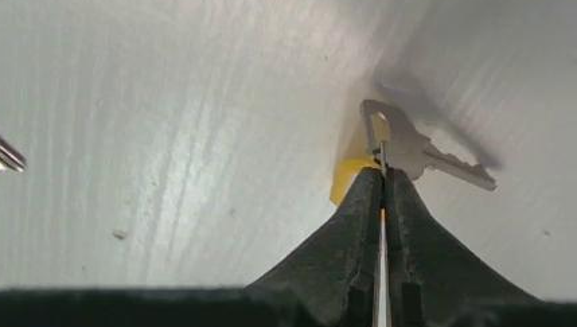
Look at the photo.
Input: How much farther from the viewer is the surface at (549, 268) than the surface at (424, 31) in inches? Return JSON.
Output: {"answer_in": 2.3}
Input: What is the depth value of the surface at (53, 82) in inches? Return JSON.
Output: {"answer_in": 7.3}
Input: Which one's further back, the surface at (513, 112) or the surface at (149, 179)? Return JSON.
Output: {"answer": "surface at (149, 179)"}
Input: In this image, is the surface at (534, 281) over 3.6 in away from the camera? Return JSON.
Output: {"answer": true}
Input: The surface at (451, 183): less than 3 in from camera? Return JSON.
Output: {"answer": false}
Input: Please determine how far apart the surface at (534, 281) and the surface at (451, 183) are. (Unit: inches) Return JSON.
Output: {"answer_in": 2.5}
